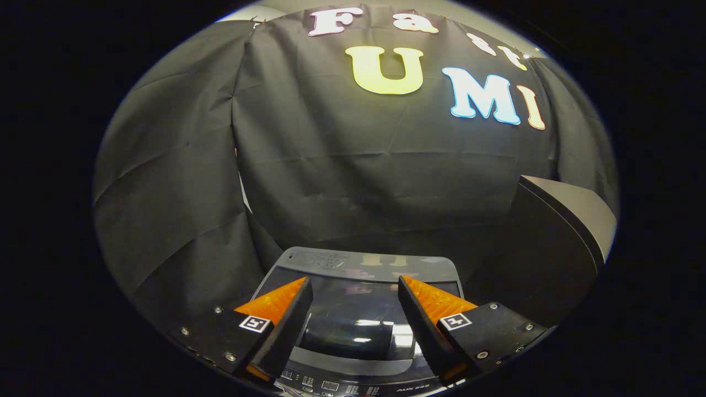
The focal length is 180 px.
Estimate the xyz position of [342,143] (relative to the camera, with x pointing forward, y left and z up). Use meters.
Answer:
(0.624, 0.055, 0.264)

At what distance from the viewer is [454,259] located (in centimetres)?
83.7

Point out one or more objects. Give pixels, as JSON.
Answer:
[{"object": "grey glass-topped washing machine lid", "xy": [358, 287]}]

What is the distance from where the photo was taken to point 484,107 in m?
0.512

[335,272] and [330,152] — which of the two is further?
[330,152]

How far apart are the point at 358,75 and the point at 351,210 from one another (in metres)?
0.639

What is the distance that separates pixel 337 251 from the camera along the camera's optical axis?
374 mm

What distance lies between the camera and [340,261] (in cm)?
34.4

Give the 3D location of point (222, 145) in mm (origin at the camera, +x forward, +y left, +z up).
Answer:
(473, 484, 246)

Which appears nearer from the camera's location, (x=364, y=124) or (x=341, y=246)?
(x=364, y=124)

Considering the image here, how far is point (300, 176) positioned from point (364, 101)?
0.410 meters

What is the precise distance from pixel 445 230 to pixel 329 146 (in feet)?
2.143

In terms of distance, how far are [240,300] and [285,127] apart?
2.741 ft

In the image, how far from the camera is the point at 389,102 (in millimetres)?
571

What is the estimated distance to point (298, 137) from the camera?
591mm

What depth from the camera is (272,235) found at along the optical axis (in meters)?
0.726

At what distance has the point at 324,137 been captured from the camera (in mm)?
610
